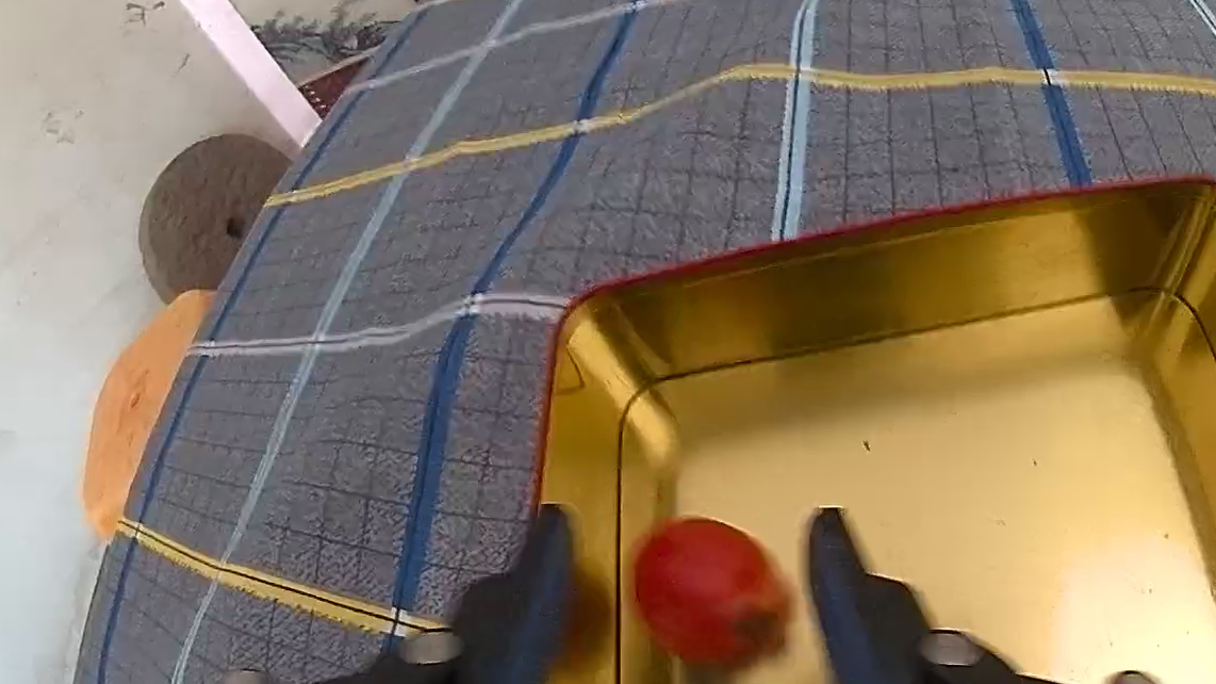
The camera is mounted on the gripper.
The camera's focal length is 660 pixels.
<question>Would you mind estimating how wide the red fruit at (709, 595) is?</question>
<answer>Roughly 29 mm</answer>
